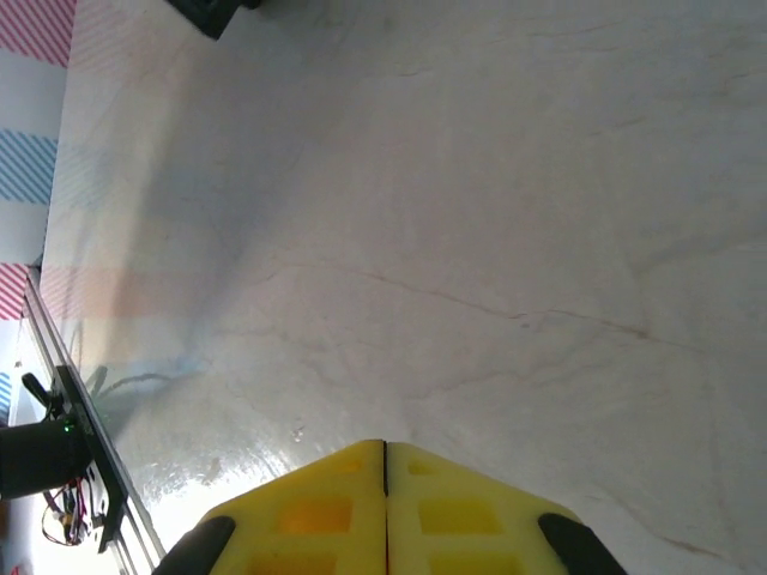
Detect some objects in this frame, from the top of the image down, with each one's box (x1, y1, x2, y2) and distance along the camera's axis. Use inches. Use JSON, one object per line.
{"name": "striped fabric", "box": [0, 129, 58, 205], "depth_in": 22.9}
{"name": "black plastic part", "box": [22, 373, 52, 410], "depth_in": 19.6}

